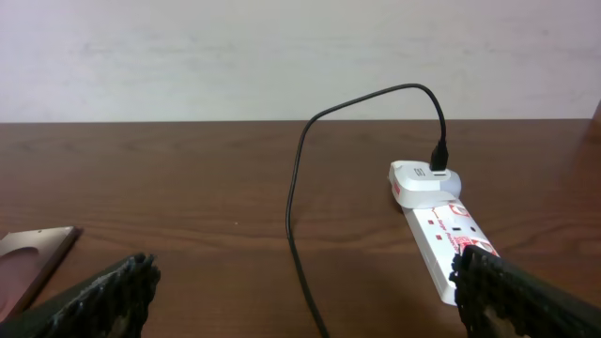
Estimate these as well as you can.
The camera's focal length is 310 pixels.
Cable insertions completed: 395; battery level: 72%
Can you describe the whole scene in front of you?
A brown wooden-looking surface stretches out in front of a pale wall. A black cable curves across it to a white device with red markings on the right, and part of a flat object with a light edge shows at the left. Dark, ridged gripper fingers reach in from both lower corners.
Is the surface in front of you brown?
Yes, it's brown.
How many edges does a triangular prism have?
Nine edges.
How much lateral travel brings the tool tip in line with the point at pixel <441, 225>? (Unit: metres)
0.149 m right
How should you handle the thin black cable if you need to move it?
Gently, without yanking it.
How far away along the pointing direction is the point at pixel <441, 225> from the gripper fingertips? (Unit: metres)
About 0.192 m
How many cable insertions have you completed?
I have completed 395 cable insertions.
